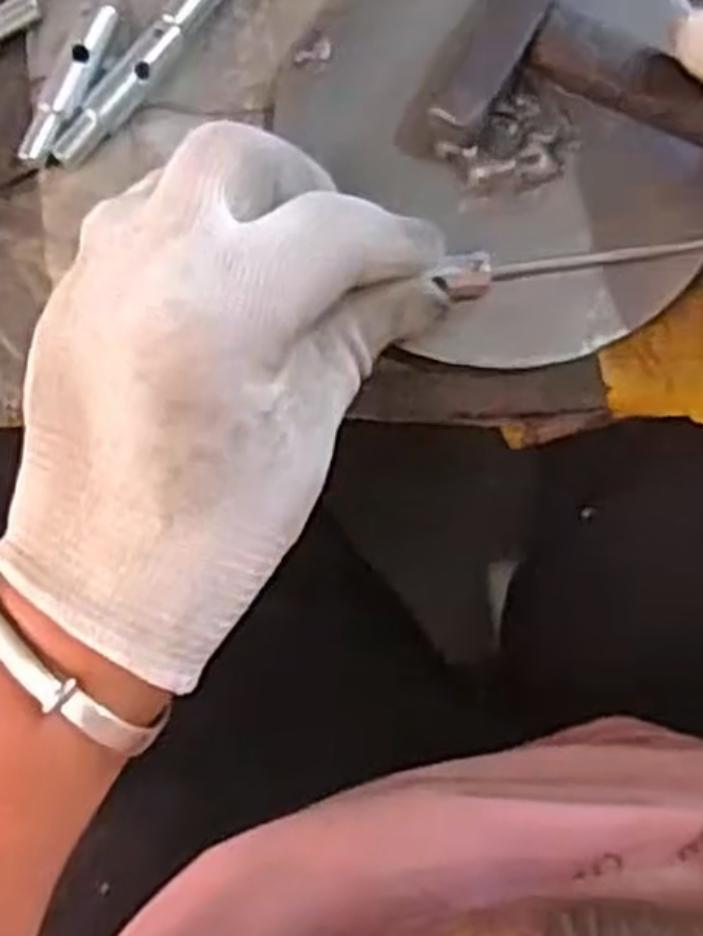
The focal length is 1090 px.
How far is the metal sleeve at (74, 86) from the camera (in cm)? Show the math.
Edges: (113, 4), (25, 168)
Physical size ~ 5.4 cm
Size in pixels = sqrt((113 - 25)**2 + (168 - 4)**2) = 186 px
Depth = focal length * physical size / size in pixels = 1090 * 5.4 / 186 = 31.6 cm
